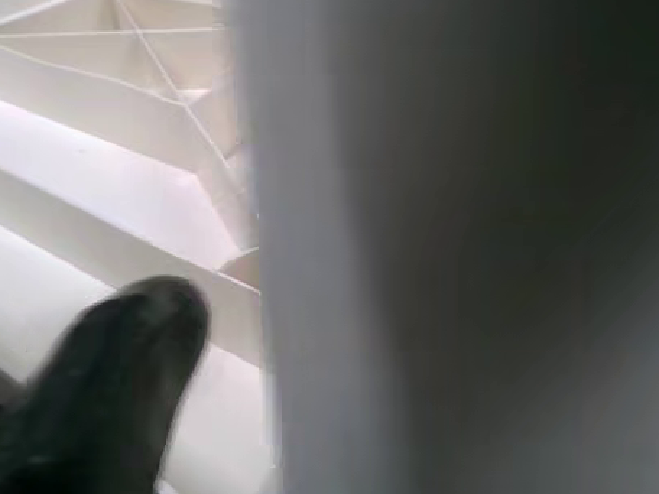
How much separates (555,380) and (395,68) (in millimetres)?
47

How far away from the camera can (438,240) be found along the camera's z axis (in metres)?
0.08

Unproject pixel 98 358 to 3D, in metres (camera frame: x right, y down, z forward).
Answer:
(-0.029, 0.014, 0.074)

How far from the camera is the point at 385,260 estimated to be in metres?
0.08

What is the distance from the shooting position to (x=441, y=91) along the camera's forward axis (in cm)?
7.7

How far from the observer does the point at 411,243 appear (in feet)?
0.26

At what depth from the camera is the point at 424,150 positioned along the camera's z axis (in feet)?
0.26

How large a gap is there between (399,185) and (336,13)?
34 mm

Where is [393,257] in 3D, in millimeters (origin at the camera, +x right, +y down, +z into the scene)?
(9, 1, 81)

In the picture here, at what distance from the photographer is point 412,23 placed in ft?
0.26

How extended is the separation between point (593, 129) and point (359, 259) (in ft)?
0.11

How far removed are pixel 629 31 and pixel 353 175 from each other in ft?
0.13

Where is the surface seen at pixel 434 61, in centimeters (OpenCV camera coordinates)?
(1.4, -2.5, 7.8)

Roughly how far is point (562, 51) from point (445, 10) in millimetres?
16

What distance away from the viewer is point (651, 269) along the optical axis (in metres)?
0.07

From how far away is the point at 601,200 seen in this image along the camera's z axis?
0.232ft

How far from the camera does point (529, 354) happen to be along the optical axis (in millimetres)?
76
